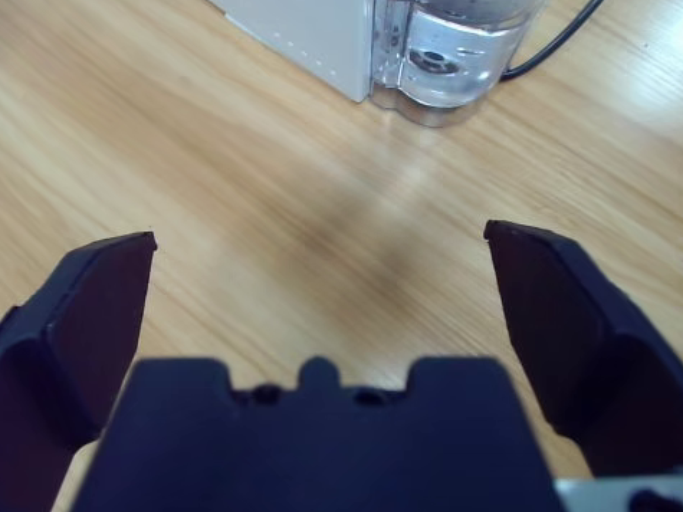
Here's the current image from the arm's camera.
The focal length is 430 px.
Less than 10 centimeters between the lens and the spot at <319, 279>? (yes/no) No.
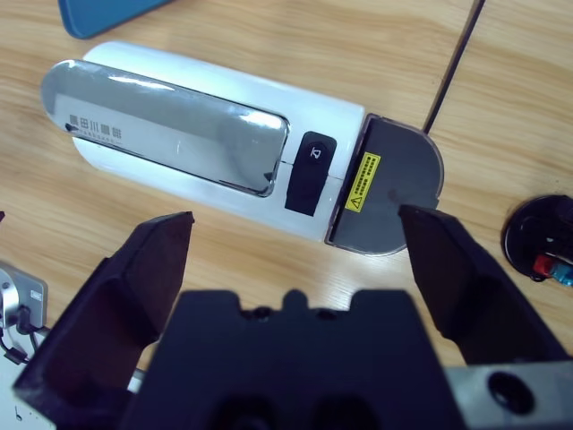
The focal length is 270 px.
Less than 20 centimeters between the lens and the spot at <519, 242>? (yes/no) No.
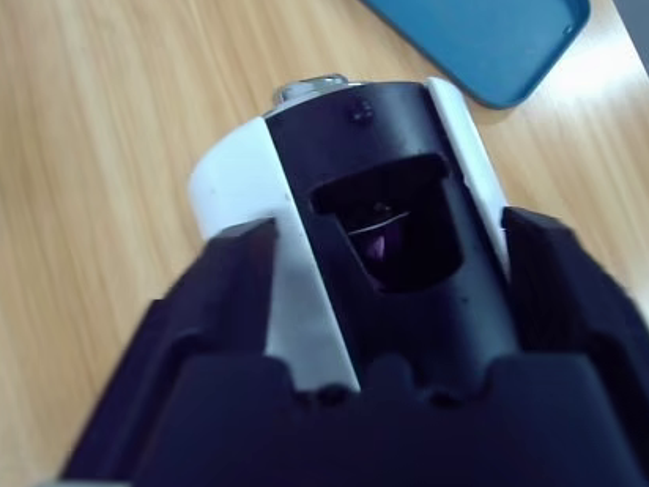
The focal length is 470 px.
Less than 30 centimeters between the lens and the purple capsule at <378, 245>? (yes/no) Yes.
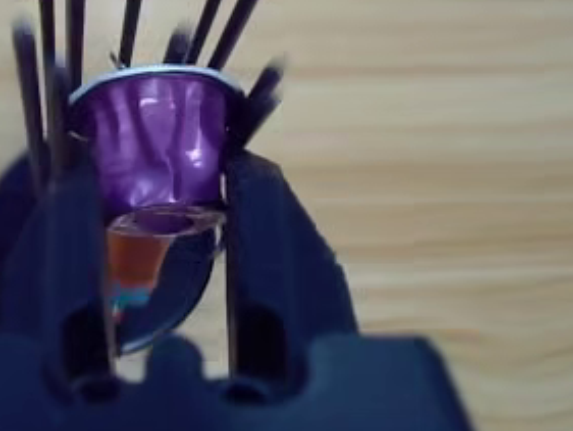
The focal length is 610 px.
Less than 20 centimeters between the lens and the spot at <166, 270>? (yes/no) No.
